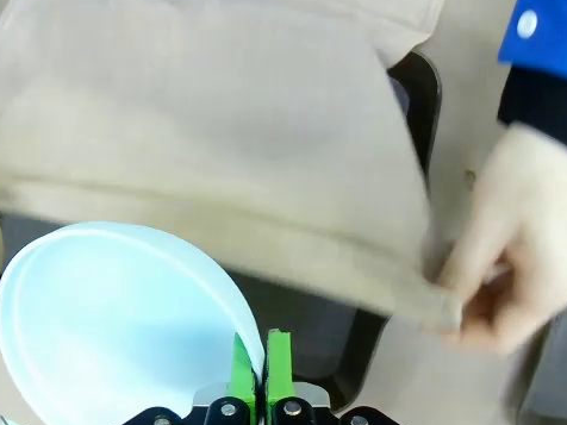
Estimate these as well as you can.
In this image, the depth of the beige mat near (203, 108) is roughly 0.33 meters.
In this image, the depth of pixel (398, 376) is roughly 0.33 meters.
In this image, the depth of pixel (369, 100) is roughly 0.31 meters.
In this image, the depth of pixel (404, 238) is roughly 0.30 meters.
In this image, the depth of pixel (167, 388) is roughly 0.17 meters.
In this image, the depth of pixel (13, 405) is roughly 0.38 meters.
